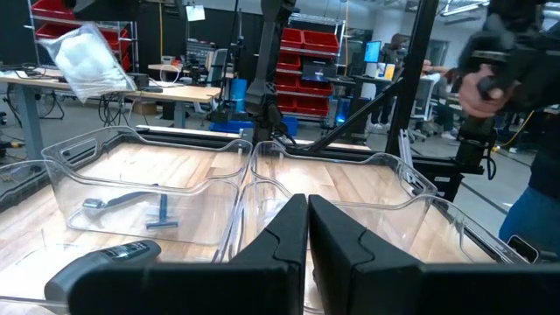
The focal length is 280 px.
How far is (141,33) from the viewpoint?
4.20 m

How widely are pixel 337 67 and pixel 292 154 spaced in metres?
3.25

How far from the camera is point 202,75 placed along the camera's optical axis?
265.4 cm

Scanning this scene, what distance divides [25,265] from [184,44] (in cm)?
465.2

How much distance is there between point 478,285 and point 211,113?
2407 mm

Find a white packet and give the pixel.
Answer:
[85, 57]

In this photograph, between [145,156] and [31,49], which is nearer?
[145,156]

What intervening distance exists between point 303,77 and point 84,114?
304.8cm

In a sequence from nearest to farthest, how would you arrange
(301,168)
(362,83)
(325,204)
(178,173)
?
1. (325,204)
2. (178,173)
3. (301,168)
4. (362,83)

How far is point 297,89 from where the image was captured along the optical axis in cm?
376.5

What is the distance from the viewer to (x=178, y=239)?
38.9 cm

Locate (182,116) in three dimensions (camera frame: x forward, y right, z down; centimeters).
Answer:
(229.4, -81.0, -35.5)

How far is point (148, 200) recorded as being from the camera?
1.227ft

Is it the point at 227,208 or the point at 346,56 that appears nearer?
the point at 227,208

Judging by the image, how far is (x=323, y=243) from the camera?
0.08m

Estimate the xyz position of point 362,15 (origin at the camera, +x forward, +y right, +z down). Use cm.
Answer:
(419.7, 119.9, -216.6)

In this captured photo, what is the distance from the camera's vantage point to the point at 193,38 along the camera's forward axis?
4.36 m

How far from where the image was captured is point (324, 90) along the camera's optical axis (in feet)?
12.31
